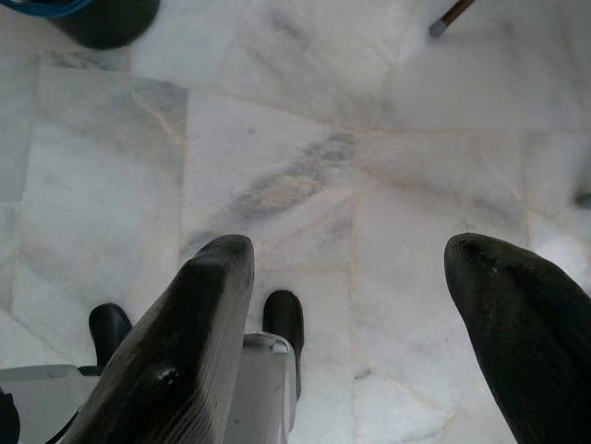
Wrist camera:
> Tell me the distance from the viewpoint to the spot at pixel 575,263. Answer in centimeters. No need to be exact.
Approximately 71 centimeters
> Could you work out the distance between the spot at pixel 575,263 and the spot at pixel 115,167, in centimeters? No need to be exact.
Approximately 90 centimeters
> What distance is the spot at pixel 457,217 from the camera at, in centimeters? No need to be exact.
Approximately 71 centimeters
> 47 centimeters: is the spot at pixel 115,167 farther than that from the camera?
Yes
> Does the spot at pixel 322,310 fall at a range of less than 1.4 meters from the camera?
Yes
